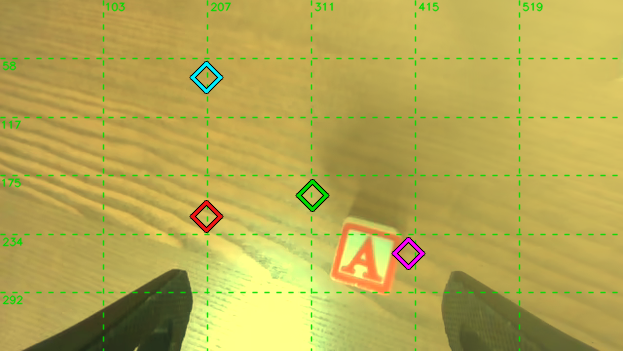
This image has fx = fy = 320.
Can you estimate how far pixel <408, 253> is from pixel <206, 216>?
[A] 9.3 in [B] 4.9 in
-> B
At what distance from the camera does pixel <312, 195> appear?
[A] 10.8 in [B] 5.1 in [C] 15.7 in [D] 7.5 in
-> D
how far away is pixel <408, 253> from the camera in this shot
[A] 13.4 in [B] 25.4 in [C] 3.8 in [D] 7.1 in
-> D
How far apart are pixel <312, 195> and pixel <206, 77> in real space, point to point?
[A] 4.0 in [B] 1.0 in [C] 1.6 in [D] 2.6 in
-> A
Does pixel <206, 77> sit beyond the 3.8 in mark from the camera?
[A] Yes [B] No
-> A
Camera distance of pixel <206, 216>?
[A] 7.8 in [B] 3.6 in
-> A
